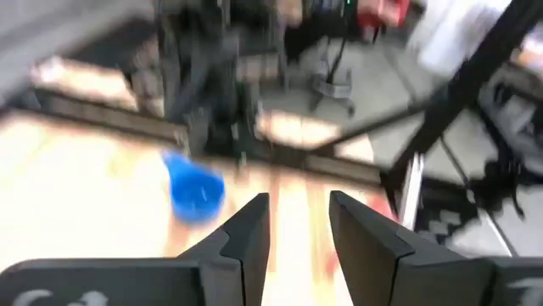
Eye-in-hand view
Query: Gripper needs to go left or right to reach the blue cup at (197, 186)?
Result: left
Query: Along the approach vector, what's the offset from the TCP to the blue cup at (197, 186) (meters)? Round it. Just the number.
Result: 0.29
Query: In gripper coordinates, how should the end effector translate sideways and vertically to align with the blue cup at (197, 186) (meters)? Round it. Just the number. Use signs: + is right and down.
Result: -0.13, 0.14
